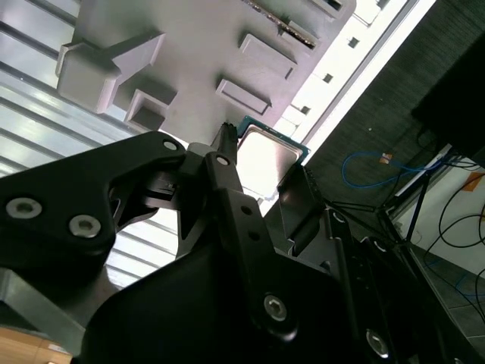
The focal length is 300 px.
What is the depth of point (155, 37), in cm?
26.8
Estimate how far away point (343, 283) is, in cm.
8.2
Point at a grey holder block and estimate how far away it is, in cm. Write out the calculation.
Position in the image: (228, 90)
Edges: (218, 85), (265, 112)
Apparent span = sqrt((265 - 218)^2 + (112 - 85)^2) = 54 px
Physical span: about 5.5 cm
Distance from the camera = focal length * physical span / apparent span = 300 * 5.5 / 54 = 30.6 cm
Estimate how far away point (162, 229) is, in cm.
42.7
